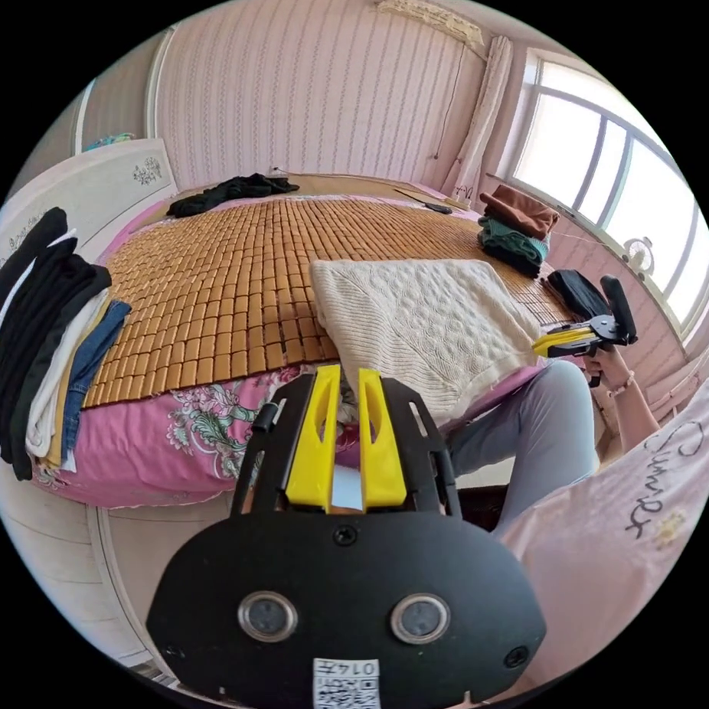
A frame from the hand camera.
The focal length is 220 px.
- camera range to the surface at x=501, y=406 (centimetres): 57.7
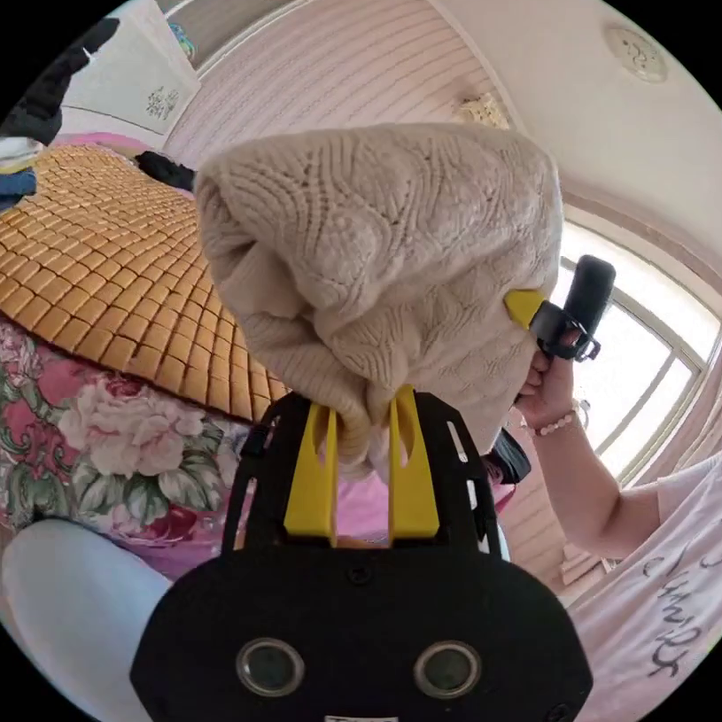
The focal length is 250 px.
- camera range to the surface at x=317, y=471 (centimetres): 7.3
